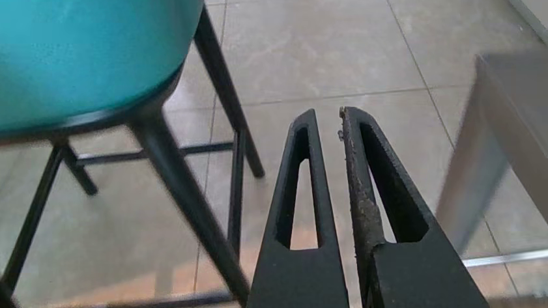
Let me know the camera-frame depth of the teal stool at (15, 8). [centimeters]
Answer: about 26.0 centimeters
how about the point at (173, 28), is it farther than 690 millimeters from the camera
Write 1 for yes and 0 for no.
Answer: 0
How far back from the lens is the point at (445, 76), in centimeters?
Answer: about 117.1 centimeters
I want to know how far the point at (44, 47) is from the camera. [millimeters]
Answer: about 288 millimeters
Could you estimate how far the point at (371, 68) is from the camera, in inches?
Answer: about 48.4 inches
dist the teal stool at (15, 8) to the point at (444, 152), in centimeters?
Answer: about 92.9 centimeters
